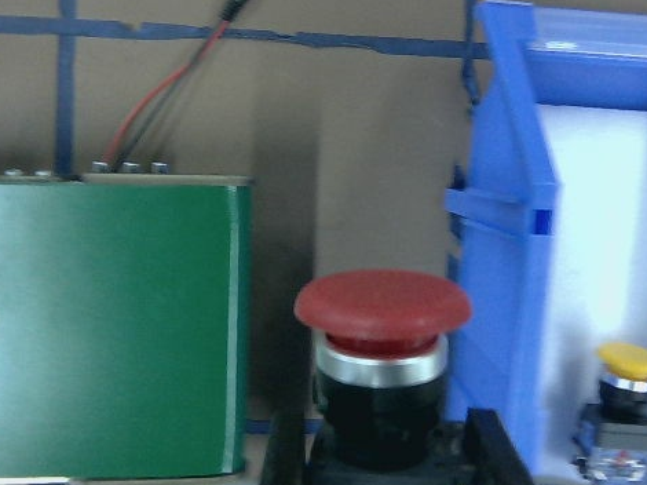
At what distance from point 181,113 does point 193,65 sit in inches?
1.13

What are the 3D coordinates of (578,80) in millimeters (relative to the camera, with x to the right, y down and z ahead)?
(136, -86, 336)

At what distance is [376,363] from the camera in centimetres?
13.7

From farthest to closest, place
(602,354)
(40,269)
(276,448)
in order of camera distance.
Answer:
1. (602,354)
2. (40,269)
3. (276,448)

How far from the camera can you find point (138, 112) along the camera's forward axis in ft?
1.220

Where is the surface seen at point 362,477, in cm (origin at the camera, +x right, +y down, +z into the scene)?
(0.8, 5.0, 13.8)

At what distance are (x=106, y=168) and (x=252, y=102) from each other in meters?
0.093

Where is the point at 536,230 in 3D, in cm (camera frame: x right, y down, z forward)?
(8.6, -0.5, 25.8)

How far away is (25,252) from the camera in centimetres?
31.2

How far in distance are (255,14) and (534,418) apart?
10.28 inches

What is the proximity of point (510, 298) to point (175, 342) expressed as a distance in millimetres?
165

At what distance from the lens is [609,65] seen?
322 mm

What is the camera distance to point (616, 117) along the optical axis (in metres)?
0.362

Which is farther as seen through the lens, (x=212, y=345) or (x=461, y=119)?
(x=461, y=119)

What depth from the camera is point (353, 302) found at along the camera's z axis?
142mm

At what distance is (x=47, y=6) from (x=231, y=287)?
19.4 cm

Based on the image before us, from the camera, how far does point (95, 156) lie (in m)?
0.374

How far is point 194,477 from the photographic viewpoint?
0.332m

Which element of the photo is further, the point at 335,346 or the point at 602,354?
the point at 602,354

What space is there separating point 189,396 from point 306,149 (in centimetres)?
15.5

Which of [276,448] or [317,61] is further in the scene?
[317,61]

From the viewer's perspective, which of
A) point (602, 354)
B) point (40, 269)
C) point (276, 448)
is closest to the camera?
point (276, 448)

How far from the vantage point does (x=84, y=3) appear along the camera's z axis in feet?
1.181
